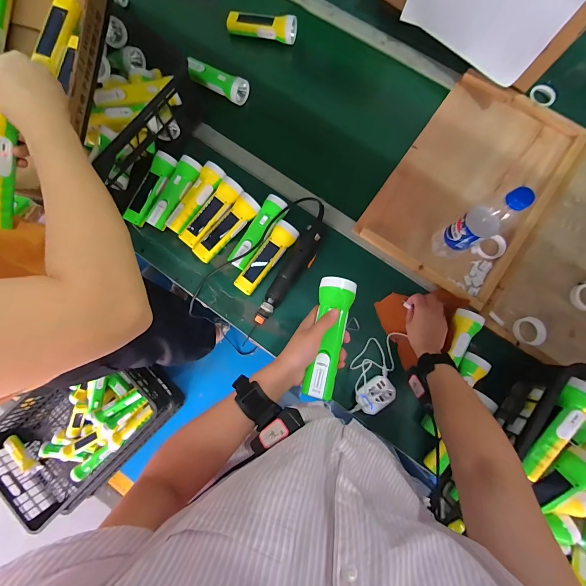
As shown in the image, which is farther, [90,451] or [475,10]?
[90,451]

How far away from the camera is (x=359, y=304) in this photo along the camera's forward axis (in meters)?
0.645

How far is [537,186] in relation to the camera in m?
0.671

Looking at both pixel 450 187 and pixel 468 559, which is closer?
pixel 468 559

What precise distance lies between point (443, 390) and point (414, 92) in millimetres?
688

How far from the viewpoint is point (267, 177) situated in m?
0.681

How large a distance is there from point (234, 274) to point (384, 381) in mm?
376

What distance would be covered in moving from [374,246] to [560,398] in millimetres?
388

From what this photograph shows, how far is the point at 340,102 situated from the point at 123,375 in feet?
3.852

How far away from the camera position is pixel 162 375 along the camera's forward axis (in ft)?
4.304

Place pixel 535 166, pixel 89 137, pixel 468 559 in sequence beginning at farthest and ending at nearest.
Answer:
pixel 535 166 → pixel 89 137 → pixel 468 559

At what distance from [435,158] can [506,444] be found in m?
0.595

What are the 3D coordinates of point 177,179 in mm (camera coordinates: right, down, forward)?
(-256, -249, 650)

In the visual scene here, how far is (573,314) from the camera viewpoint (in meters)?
0.659

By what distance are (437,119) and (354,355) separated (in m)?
0.574

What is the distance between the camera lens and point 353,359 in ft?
2.066

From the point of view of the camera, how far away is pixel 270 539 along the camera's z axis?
218 millimetres

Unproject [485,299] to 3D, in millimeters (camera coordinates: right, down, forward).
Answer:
(389, 11, 634)

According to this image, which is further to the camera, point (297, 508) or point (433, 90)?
point (433, 90)

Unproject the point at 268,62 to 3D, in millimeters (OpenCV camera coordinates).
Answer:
(-68, -602, 773)

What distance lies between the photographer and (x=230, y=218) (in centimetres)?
64.0

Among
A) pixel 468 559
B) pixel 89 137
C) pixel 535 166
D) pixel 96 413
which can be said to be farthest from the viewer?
pixel 96 413

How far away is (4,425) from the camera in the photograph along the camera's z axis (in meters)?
1.134
